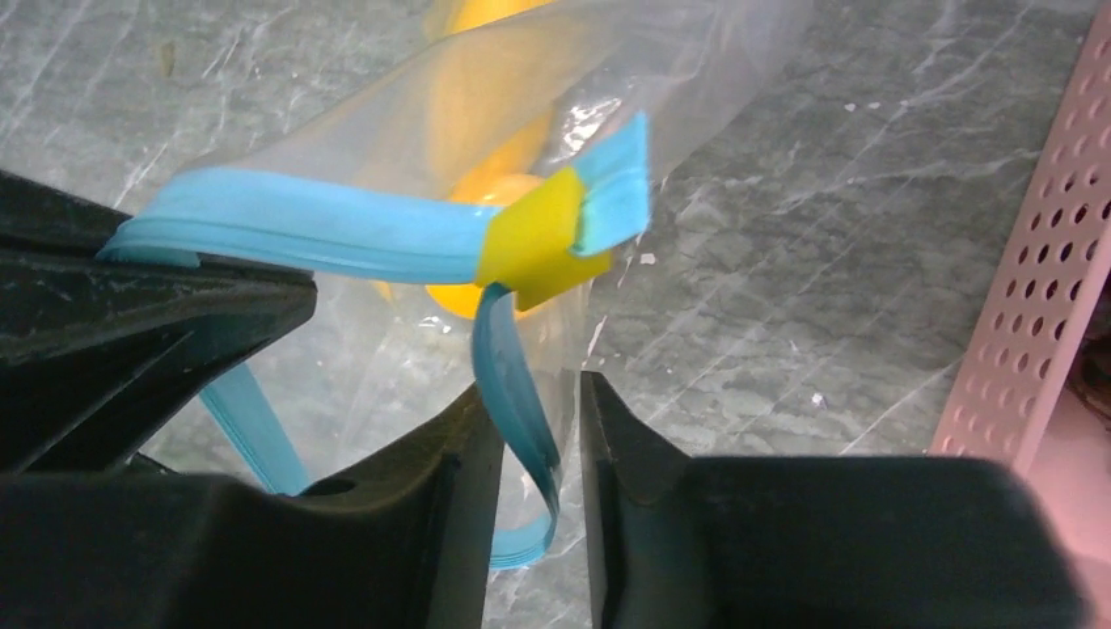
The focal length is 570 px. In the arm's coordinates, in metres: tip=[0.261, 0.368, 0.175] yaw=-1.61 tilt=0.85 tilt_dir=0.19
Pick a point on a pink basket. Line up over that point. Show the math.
Pink basket: pixel (1016, 419)
Where the gripper would land: (631, 333)
Gap right in the picture ≈ 0.152 m
Gap up in the picture ≈ -0.023 m
Picture right, in the arm's axes = (cos(yaw), sin(yaw)) = (cos(-1.61), sin(-1.61)) = (-0.039, -0.999)
Picture up, in the arm's axes = (-sin(yaw), cos(yaw)) = (0.999, -0.039)
Move = gap right × picture right + gap up × picture up = 0.152 × (-0.039, -0.999) + (-0.023) × (0.999, -0.039) = (-0.029, -0.151) m
Target = tip + move = (0.261, 0.368) + (-0.029, -0.151) = (0.232, 0.217) m
Length of the move = √((-0.029)² + (-0.151)²) = 0.154 m
Lined up before the move (within 0.02 m)? 0.154 ≥ 0.02, so no
